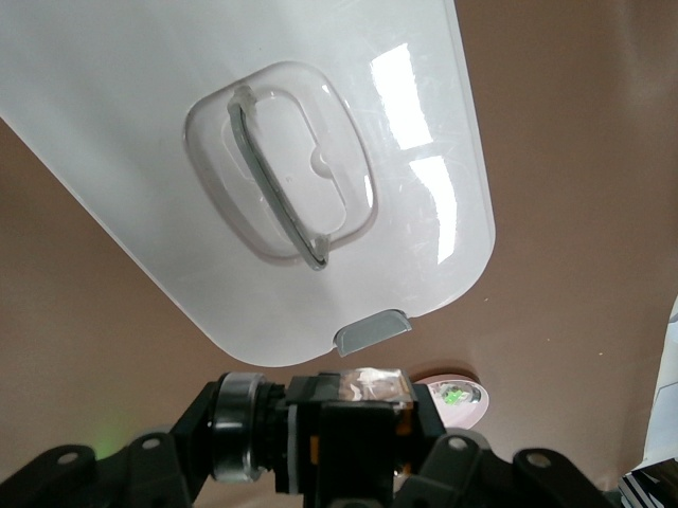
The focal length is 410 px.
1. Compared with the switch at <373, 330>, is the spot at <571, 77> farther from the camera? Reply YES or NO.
YES.
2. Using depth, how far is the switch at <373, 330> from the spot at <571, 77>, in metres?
0.313m.
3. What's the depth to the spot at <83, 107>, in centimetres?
20.9cm.
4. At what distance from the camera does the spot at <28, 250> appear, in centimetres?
40.9cm.
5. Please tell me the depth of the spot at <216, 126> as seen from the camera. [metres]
0.226m.
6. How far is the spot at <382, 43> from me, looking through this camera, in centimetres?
21.3cm.
